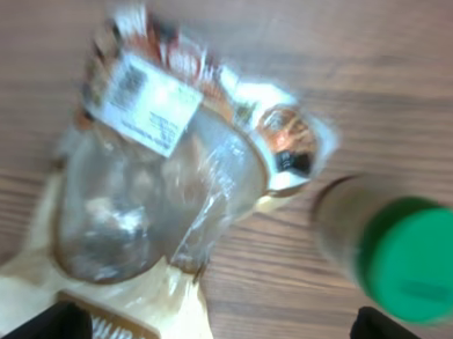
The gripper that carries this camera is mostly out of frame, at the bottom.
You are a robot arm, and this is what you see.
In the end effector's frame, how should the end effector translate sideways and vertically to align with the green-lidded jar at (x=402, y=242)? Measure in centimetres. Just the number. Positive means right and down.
9.6, 3.6

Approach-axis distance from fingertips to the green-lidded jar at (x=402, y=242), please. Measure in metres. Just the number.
0.091

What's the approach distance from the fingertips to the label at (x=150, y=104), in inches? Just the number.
5.3

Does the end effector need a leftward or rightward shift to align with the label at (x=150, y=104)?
left

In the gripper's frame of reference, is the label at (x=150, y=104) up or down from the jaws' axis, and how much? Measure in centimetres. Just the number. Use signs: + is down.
-2.4

